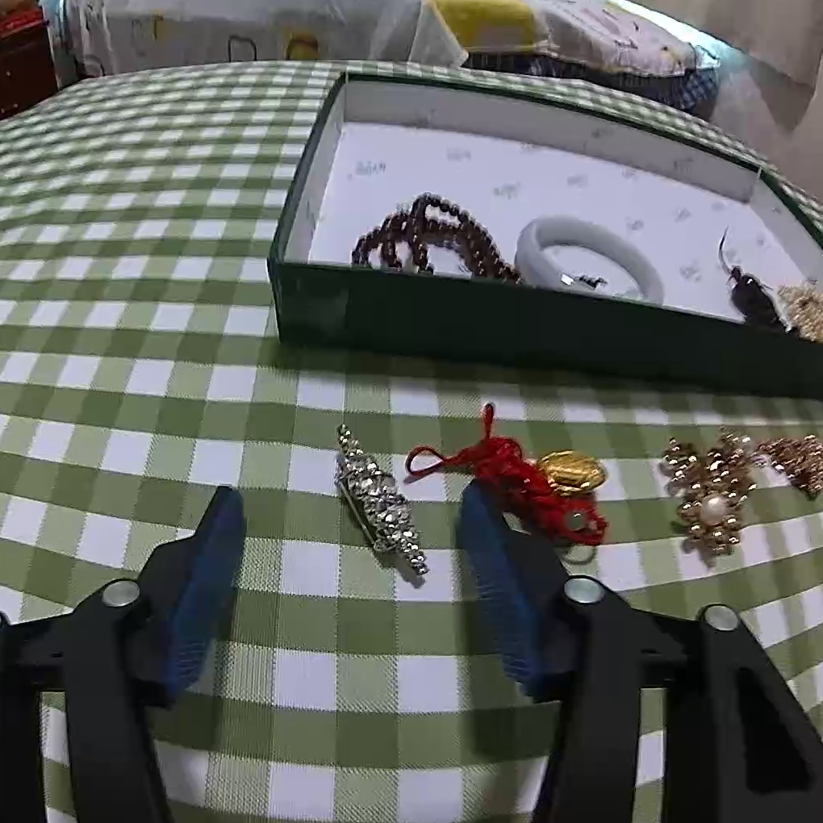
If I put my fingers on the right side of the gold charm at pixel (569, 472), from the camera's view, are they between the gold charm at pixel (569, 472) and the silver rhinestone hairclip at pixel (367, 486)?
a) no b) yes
a) no
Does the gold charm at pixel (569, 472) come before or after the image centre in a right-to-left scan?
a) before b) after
a) before
